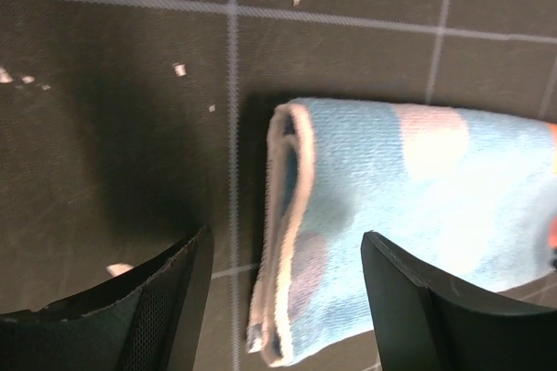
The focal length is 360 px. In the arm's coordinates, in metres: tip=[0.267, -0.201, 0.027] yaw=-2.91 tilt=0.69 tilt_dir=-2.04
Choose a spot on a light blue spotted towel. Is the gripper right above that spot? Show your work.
Light blue spotted towel: pixel (477, 191)
Where the gripper would land: (286, 238)
Offset right in the image: about 0.118 m
Offset up in the image: about 0.000 m
Image right, in the arm's axes = (cos(yaw), sin(yaw)) = (cos(-2.91), sin(-2.91)) = (-0.973, -0.230)
Image up, in the arm's axes = (-sin(yaw), cos(yaw)) = (0.230, -0.973)
Move = offset right * image right + offset up * image up = 0.118 * (-0.973, -0.230) + 0.000 * (0.230, -0.973) = (-0.115, -0.027) m
Goal = tip + move = (0.267, -0.201) + (-0.115, -0.027) = (0.152, -0.228) m
Distance to move = sqrt((-0.115)^2 + (-0.027)^2) = 0.118 m
Lined up (within 0.02 m)? 0.118 >= 0.02, so no
